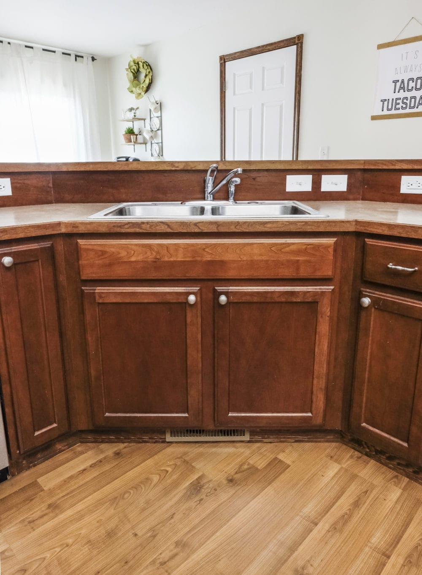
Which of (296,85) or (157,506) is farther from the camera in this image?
(296,85)

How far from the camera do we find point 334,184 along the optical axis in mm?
1697

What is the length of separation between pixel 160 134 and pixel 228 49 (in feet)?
4.22

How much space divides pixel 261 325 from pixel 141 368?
1.39 feet

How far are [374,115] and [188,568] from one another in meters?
2.77

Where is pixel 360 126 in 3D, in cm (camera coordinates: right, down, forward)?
(105, -113, 278)

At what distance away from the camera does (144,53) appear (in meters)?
4.60

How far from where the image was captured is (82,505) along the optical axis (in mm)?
1167

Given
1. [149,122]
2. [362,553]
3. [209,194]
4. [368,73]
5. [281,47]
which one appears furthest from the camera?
[149,122]

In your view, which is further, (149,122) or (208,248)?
(149,122)

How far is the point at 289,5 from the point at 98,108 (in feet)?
9.84

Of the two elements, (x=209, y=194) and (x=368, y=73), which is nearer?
(x=209, y=194)

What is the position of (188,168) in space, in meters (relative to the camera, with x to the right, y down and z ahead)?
(-0.09, -0.50, 1.67)

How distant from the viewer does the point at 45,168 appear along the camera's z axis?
1646 millimetres

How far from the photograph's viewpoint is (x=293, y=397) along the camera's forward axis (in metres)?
1.36

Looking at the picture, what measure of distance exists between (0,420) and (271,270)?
0.94 m

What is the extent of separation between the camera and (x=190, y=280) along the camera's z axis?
4.12 feet

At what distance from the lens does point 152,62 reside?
4.52m

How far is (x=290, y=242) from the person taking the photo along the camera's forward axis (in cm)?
121

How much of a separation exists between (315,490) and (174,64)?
4309 mm

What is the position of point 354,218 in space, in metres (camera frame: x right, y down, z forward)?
(0.43, -0.21, 1.19)

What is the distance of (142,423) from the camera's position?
138 cm

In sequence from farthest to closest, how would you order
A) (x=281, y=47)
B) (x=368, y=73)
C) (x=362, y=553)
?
(x=281, y=47) → (x=368, y=73) → (x=362, y=553)
